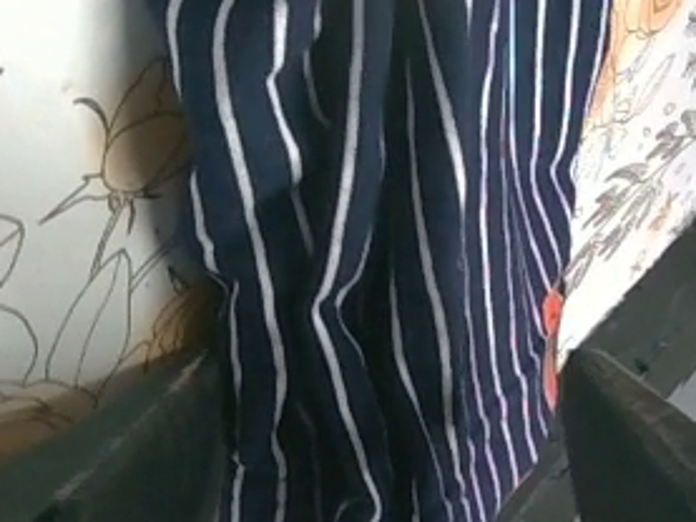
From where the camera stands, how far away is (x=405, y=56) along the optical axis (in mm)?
116

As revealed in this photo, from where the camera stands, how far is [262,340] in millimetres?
136

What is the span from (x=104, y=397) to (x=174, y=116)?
4.1cm

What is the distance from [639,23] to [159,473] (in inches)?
6.46

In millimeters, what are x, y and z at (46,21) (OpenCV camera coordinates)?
(-31, -25, 104)

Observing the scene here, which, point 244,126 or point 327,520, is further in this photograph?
point 327,520

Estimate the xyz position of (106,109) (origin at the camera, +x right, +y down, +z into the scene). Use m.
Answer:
(-0.028, -0.018, 0.116)

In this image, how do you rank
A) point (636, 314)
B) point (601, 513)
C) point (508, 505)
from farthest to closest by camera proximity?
point (636, 314) → point (508, 505) → point (601, 513)

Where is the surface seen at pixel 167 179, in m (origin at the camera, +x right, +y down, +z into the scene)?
(-0.023, -0.011, 0.128)

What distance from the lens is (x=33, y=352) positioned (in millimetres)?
124

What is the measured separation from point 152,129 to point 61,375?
3.4cm

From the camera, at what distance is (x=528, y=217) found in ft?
0.518

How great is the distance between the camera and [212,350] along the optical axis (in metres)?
0.147

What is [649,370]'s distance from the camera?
1.259 feet

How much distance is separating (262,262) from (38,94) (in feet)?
0.113

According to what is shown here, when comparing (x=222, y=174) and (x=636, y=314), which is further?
(x=636, y=314)

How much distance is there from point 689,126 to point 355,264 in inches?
7.72

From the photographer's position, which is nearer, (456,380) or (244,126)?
(244,126)

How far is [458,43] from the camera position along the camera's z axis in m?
0.114

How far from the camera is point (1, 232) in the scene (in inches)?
4.40

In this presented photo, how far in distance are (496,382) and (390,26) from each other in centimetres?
6.8

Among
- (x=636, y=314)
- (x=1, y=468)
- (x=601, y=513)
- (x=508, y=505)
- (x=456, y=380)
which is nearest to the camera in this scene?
(x=1, y=468)

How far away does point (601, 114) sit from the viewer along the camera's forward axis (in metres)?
0.232
